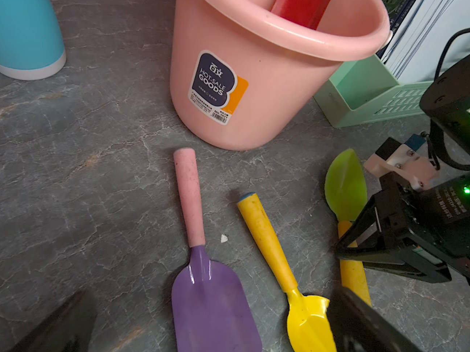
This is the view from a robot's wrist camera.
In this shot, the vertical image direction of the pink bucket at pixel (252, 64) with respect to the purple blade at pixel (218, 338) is up.
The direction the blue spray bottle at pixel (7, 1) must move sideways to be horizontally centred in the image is right.
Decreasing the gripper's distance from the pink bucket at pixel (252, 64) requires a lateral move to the right.
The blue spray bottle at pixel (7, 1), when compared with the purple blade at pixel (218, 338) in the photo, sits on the left.
